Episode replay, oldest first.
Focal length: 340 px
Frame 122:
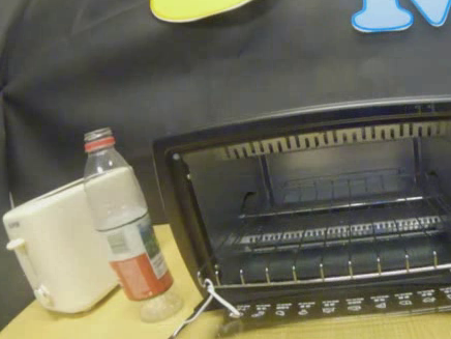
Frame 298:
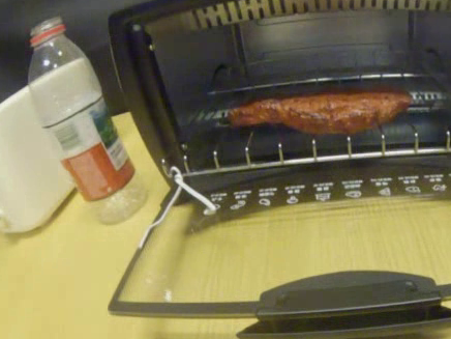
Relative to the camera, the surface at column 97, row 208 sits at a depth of 12.7 in.
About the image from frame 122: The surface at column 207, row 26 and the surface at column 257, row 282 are 22.0 in apart.
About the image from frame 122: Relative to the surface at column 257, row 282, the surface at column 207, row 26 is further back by 12.5 in.
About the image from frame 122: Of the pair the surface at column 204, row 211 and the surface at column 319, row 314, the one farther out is the surface at column 204, row 211.
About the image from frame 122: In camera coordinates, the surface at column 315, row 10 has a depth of 22.2 in.
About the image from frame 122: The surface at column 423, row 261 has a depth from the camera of 9.7 in.
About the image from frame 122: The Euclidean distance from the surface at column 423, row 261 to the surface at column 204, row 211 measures 8.5 in.
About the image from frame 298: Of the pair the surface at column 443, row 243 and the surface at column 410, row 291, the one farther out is the surface at column 443, row 243.
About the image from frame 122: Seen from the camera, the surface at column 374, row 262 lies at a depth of 10.7 in.
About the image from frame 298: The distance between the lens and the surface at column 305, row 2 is 7.5 in.
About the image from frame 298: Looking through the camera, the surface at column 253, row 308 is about 5.6 in away.
